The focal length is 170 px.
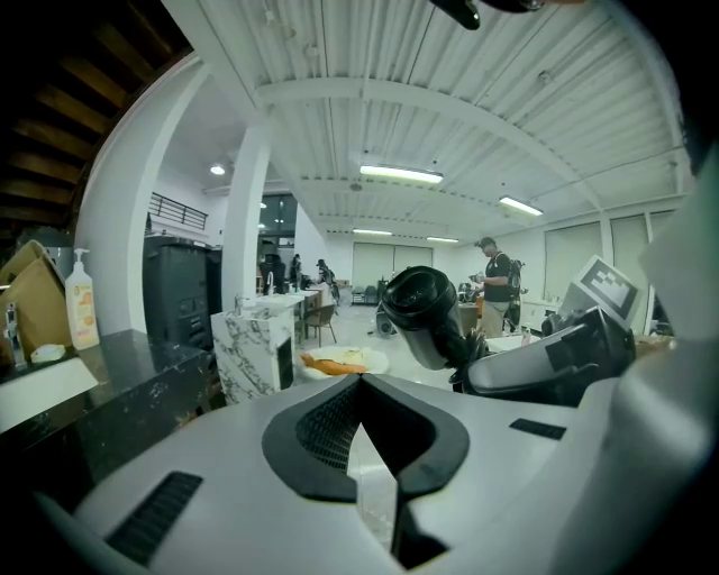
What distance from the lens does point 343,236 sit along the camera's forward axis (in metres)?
5.152

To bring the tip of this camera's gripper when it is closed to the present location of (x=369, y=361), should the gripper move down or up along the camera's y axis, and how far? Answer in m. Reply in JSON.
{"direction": "down", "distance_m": 0.664}

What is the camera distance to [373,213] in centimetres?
427.1

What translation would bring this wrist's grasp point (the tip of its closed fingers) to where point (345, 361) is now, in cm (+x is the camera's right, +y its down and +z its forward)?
(-12.9, 65.8, 149.5)

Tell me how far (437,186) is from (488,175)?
925mm

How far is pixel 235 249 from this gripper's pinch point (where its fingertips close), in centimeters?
163.6

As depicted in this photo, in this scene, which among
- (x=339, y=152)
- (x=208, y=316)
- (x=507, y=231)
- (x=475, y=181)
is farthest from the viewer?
(x=507, y=231)

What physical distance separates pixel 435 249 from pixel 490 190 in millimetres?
2481

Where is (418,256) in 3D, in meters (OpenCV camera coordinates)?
(1.852, -1.008, 4.950)

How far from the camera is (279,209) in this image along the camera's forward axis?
5.490 m

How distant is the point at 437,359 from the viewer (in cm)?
16.0

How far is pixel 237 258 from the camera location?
4.210 ft

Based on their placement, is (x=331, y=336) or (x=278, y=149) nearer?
(x=278, y=149)

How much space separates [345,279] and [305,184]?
3.003 m

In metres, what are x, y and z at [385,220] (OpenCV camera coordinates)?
(0.794, -1.946, 4.542)

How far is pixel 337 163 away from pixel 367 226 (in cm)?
239.4

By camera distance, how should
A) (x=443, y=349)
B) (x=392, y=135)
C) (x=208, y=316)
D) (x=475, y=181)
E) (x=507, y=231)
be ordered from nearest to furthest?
(x=443, y=349), (x=208, y=316), (x=392, y=135), (x=475, y=181), (x=507, y=231)

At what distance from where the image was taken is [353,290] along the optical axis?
204.89 inches

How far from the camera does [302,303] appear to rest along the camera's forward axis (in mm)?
2338

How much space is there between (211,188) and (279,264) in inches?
245.31

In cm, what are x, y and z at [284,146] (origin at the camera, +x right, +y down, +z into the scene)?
(-96.7, -190.6, 175.3)

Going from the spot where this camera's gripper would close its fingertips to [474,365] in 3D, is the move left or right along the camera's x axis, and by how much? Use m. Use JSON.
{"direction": "right", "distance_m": 0.087}

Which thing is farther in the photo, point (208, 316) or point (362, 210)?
point (362, 210)

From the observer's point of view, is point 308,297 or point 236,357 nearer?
point 236,357

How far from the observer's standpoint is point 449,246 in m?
4.738

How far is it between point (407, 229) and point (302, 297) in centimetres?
353.1

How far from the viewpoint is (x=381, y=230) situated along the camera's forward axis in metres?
4.579
